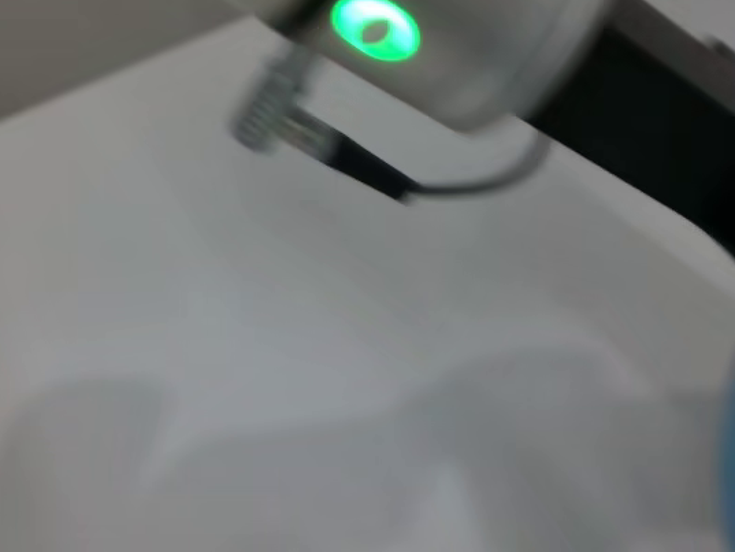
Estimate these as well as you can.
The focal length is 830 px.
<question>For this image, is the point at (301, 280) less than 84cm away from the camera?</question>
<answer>yes</answer>
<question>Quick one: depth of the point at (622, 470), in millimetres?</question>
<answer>Maybe 341mm.</answer>
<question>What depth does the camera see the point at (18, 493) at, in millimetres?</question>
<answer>Roughly 388mm from the viewpoint.</answer>
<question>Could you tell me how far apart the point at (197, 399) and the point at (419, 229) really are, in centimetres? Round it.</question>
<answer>It's about 15cm.</answer>
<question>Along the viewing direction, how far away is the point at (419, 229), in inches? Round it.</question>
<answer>18in from the camera.</answer>
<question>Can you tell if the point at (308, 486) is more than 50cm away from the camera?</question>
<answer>no</answer>
